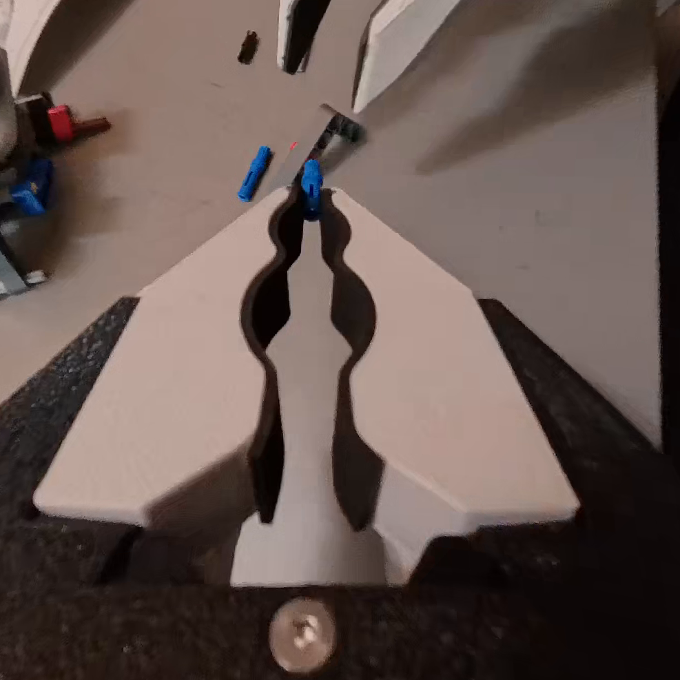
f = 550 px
**Question:** What's the depth of the loose blue pin at x=256, y=165 in this frame? Roughly is fine. Say it as you would aloud.
**Answer:** two hundred nine millimetres

**Question:** How far away does the little grey beam at x=330, y=136 sit from the point where this was shot? Roughly is fine. Say it as you would aloud.
**Answer:** two hundred five millimetres

**Question:** Camera-wise, the spot at x=400, y=151 or the spot at x=292, y=56, which is closer?
**Answer:** the spot at x=292, y=56

**Question:** distance from the little grey beam at x=330, y=136 to the grey desk at x=109, y=227? Roughly is fine. Say it as you would aloud.
**Answer:** ninety-nine millimetres

**Question:** Give the depth of the grey desk at x=109, y=227 relative to the camera. Roughly is fine. Say it as you would aloud.
**Answer:** two hundred twenty-one millimetres

